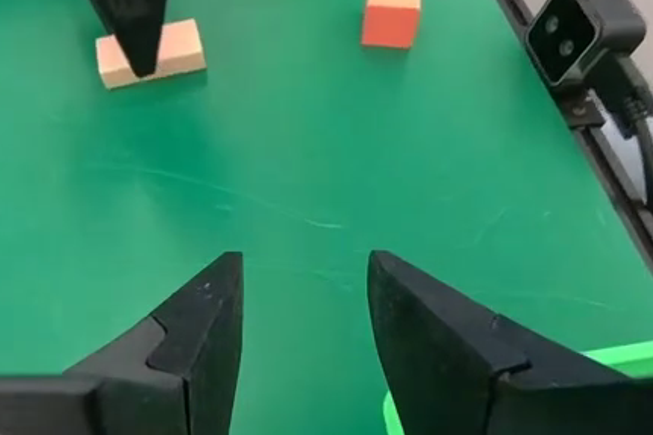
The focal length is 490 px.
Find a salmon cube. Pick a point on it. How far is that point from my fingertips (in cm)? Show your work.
Where the fingertips would meet: pixel (305, 280), depth ≈ 11.0 cm
Salmon cube: pixel (391, 8), depth ≈ 27.0 cm
Ahead = object depth - fingertip depth = 27.0 - 11.0 = 16.0 cm
Right of the fingertips ≈ 6.2 cm
Down from the fingertips ≈ -12.2 cm
Straight-line distance = √(ahead² + right² + down²) = √(16.0² + 6.2² + (-12.2)²) = 21.1 cm
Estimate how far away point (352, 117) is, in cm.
27.0
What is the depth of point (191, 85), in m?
0.287
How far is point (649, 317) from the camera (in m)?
0.204
